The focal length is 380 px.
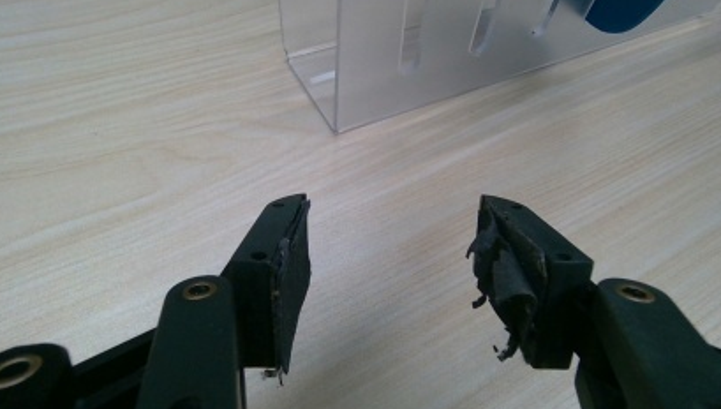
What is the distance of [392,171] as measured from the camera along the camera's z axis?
17.6 centimetres

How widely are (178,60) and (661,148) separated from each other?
0.26 m

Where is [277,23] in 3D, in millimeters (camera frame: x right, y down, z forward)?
(-51, -111, 235)

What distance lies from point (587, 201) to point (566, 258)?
121mm

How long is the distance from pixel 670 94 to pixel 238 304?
0.27 meters

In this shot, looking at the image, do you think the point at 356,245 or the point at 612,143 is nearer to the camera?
the point at 356,245

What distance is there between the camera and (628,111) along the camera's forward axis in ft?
0.70

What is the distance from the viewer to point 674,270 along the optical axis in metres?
0.16

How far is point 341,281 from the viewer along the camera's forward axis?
0.14 meters

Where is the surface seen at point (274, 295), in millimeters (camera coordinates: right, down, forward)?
(-17, 18, 74)

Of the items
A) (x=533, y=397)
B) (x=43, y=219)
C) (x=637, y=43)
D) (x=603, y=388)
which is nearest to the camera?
(x=603, y=388)

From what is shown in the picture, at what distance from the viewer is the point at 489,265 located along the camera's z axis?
93 millimetres

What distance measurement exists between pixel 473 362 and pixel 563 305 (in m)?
0.07

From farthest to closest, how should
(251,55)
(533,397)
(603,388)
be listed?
1. (251,55)
2. (533,397)
3. (603,388)

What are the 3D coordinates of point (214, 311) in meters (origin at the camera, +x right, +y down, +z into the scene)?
(-0.025, 0.018, 0.064)

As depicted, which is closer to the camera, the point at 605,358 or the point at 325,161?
the point at 605,358

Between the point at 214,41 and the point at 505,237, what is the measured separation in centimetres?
20.4

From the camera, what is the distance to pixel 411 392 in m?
0.12

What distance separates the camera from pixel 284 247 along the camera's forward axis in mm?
79

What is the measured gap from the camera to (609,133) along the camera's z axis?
201mm

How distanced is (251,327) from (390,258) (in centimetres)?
8.3

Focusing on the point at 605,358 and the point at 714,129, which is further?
the point at 714,129

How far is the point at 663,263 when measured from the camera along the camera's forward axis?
0.523ft
